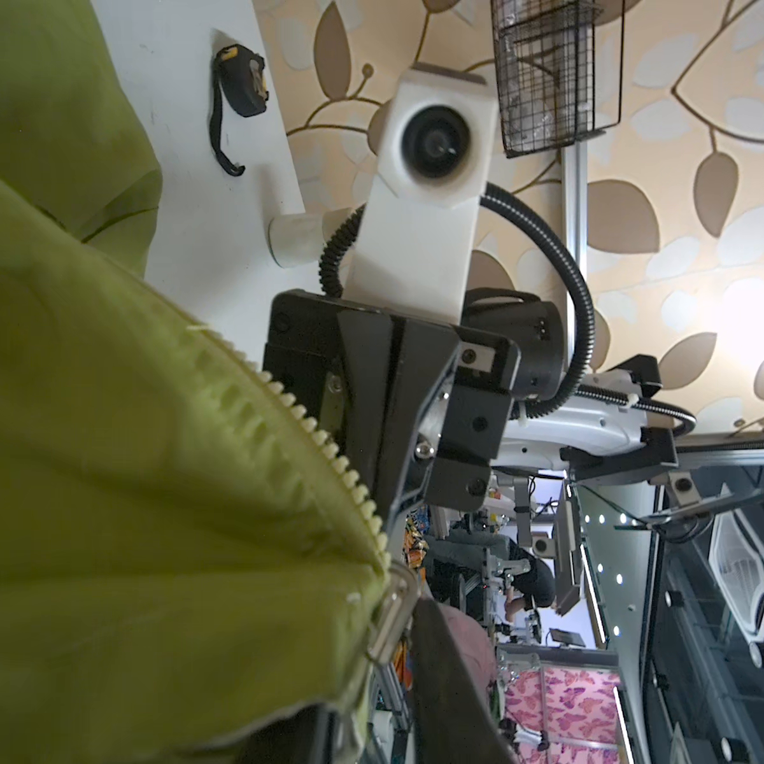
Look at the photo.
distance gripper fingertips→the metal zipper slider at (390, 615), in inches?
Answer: 0.5
